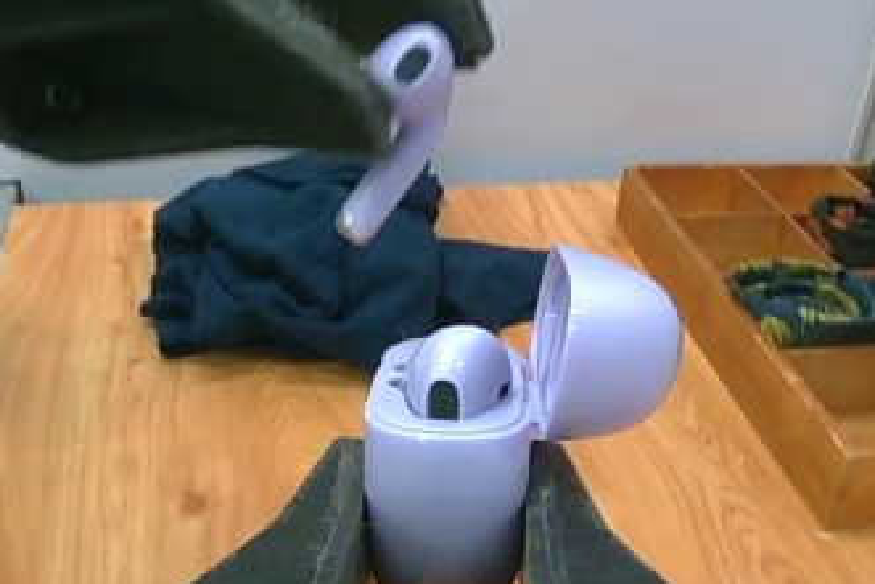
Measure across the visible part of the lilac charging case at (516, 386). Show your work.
True size ≈ 4.6 cm
Endpoints: (373, 562), (617, 263)
Apparent size = √((617 − 373)² + (562 − 263)²) = 386 px
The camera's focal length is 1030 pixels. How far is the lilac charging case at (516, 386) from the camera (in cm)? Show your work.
Distance from the camera = focal length × true size / apparent size = 1030 × 4.6 / 386 = 12.3 cm
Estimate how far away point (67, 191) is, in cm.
77.0
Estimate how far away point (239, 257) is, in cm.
58.7
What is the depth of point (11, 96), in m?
0.17
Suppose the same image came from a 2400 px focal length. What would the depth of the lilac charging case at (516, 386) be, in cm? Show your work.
Distance from the camera = focal length × true size / apparent size = 2400 × 4.6 / 386 = 28.6 cm
